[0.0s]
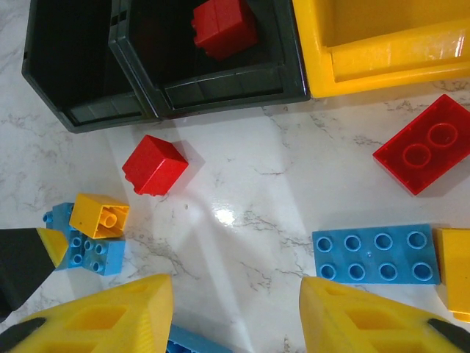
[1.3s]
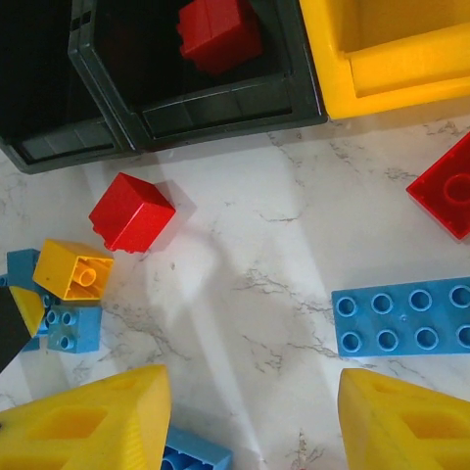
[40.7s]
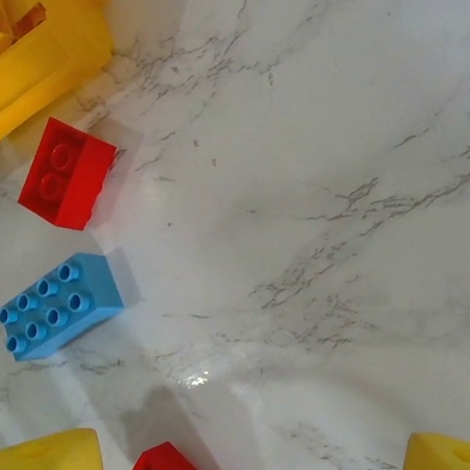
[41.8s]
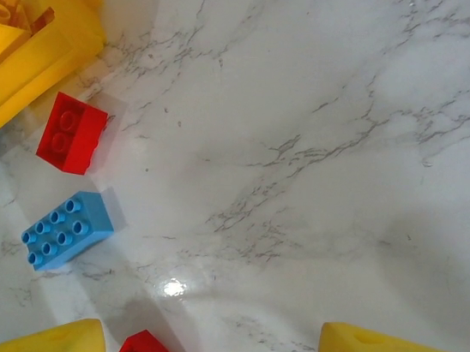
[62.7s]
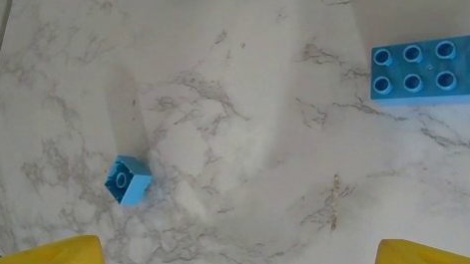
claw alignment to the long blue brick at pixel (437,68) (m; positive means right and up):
(0.102, 0.005)
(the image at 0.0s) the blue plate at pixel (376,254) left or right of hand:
right
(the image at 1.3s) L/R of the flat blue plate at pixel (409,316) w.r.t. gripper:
right
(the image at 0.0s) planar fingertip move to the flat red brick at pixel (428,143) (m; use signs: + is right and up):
(0.104, 0.024)
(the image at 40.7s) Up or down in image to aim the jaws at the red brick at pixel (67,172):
up
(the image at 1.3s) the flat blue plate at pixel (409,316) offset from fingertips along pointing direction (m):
0.071
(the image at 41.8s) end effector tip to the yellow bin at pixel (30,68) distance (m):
0.220
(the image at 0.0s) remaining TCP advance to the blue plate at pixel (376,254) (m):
0.061
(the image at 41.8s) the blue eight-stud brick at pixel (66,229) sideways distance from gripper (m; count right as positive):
-0.098
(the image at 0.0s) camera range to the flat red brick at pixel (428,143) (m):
0.156
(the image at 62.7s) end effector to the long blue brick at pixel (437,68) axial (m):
0.125
